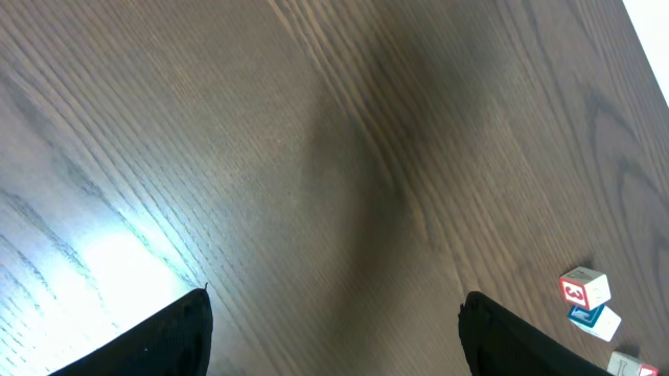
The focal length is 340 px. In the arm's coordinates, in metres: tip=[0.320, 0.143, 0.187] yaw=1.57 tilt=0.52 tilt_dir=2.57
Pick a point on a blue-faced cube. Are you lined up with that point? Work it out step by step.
Blue-faced cube: pixel (598, 322)
Where the gripper would land: (265, 222)
Error right in the image ≈ 0.341 m
Error up in the image ≈ -0.111 m
Image right, in the arm's axes = (cos(yaw), sin(yaw)) = (cos(1.57), sin(1.57)) = (0.001, 1.000)
Image up, in the arm's axes = (-sin(yaw), cos(yaw)) = (-1.000, 0.001)
Move = error right × image right + error up × image up = 0.341 × (0.001, 1.000) + (-0.111) × (-1.000, 0.001) = (0.111, 0.341) m
Goal = tip + move = (0.320, 0.143) + (0.111, 0.341) = (0.431, 0.484) m
Distance to move = √(0.111² + 0.341²) = 0.359 m
Lined up (within 0.02 m)? 0.359 ≥ 0.02, so no
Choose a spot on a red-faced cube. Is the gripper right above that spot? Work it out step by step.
Red-faced cube: pixel (583, 282)
Where the gripper would land: (265, 222)
Error right in the image ≈ 0.325 m
Error up in the image ≈ -0.069 m
Image right, in the arm's axes = (cos(yaw), sin(yaw)) = (cos(1.57), sin(1.57)) = (0.001, 1.000)
Image up, in the arm's axes = (-sin(yaw), cos(yaw)) = (-1.000, 0.001)
Move = error right × image right + error up × image up = 0.325 × (0.001, 1.000) + (-0.069) × (-1.000, 0.001) = (0.069, 0.325) m
Goal = tip + move = (0.320, 0.143) + (0.069, 0.325) = (0.389, 0.468) m
Distance to move = √(0.069² + 0.325²) = 0.332 m
Lined up (within 0.02 m)? 0.332 ≥ 0.02, so no
